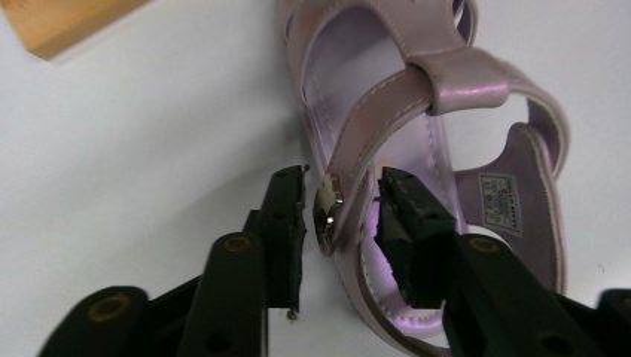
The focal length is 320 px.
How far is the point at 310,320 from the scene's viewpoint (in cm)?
13.6

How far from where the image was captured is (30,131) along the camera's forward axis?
0.14 meters

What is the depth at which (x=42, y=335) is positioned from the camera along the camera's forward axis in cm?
13.2

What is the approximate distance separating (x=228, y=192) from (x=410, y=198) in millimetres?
82

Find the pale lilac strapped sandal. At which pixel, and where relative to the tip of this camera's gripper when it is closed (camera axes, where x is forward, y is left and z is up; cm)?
(417, 97), offset (-4.6, -1.1, 2.3)

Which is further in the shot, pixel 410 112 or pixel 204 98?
pixel 204 98

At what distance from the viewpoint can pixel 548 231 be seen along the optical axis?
8.2 centimetres

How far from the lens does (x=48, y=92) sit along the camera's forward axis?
13.8 centimetres

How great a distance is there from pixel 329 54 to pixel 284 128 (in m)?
0.04

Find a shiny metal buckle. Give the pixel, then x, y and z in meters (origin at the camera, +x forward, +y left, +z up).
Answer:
[325,213], at (0.084, -0.003, -0.009)

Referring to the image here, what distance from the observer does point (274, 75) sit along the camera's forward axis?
5.55 inches

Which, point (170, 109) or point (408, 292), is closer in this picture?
point (408, 292)

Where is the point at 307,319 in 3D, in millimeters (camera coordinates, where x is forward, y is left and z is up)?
(136, 3, -60)

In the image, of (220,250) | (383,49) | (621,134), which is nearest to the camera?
(220,250)

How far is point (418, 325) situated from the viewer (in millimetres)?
116

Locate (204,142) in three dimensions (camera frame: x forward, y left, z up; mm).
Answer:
(139, 47, 15)

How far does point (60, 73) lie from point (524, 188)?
0.594 ft

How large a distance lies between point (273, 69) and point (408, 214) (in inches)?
3.66

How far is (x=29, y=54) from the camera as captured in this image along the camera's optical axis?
0.14 m
